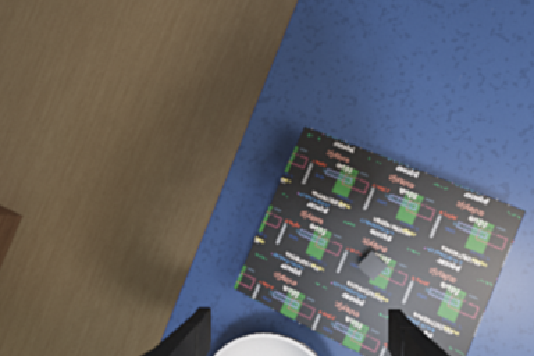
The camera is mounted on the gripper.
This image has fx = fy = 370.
Which is closer to the manipulator's fingertips, the point at (416, 260) or the point at (316, 68)?
It's the point at (416, 260).
Estimate how far the box @ (388, 217) sits to the left or right of the gripper tips. A rough figure will do.
Estimate: 9 cm right.
How much more forward travel do the fingers need to be level with the box @ (388, 217)? A rough figure will do.
About 23 cm along the axis.
Is the block @ (371, 266) still farther away than 50 cm along the line the tool tip is pointing? (Y/N)
N
